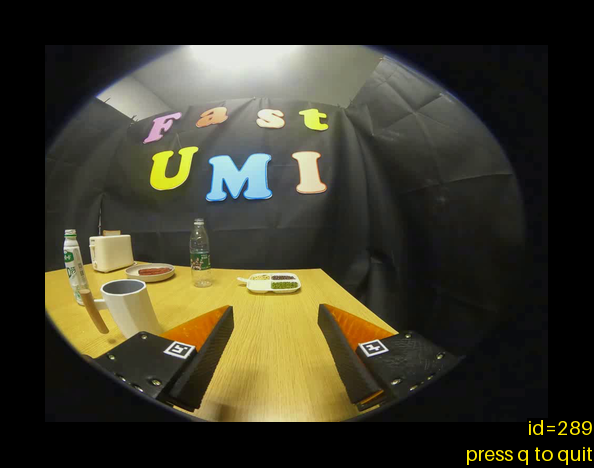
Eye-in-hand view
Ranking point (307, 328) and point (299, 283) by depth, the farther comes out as point (299, 283).
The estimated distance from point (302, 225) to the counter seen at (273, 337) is 64.4cm.
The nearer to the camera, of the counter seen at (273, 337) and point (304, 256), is the counter seen at (273, 337).
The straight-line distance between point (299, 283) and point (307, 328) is 20.0cm.
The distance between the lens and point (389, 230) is 69.1cm.
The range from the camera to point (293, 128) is 81.8cm.
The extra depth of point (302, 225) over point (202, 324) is 72.5cm.
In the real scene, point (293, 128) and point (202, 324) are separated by 106.2cm, point to point.
